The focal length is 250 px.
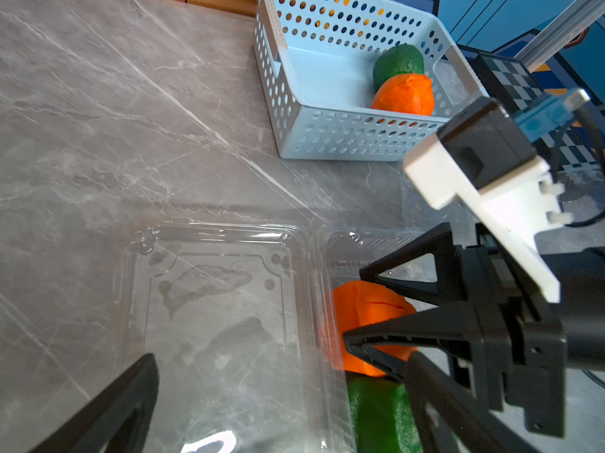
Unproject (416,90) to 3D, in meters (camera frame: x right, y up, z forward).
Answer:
(0.138, 0.156, 0.320)

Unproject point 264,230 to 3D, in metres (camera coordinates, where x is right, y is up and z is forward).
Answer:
(-0.038, -0.004, 0.244)

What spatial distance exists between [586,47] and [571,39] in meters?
0.034

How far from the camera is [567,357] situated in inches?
5.13

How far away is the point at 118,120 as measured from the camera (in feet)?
0.755

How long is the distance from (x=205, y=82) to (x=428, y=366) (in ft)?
1.062

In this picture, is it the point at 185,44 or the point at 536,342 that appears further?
the point at 185,44

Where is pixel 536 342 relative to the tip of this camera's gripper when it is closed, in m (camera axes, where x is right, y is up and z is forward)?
(0.110, 0.001, 0.025)

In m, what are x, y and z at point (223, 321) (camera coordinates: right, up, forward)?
(-0.064, -0.071, 0.200)

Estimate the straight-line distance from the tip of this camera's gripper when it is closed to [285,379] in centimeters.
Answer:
12.4

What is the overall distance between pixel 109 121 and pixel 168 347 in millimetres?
200

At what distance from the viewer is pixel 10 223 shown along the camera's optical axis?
16.9cm

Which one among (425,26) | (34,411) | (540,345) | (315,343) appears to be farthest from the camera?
(425,26)

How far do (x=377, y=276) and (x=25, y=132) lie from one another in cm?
31.6

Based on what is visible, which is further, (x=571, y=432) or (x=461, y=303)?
(x=571, y=432)

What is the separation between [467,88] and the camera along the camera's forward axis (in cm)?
37.4

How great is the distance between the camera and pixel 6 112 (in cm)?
19.5

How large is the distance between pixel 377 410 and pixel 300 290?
0.330 feet

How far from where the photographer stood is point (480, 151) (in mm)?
120

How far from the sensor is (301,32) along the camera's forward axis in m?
0.351

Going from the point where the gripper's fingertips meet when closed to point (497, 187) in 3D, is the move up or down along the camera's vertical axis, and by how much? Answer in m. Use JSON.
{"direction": "up", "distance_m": 0.066}

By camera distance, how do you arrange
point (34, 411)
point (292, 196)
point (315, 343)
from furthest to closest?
1. point (292, 196)
2. point (315, 343)
3. point (34, 411)

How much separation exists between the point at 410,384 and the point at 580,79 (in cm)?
87.5

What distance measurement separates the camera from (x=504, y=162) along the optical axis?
11.9cm

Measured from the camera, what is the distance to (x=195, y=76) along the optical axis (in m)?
0.286

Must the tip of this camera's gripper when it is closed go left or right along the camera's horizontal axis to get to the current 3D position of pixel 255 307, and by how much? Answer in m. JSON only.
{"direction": "left", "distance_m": 0.034}

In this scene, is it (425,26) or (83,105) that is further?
(425,26)
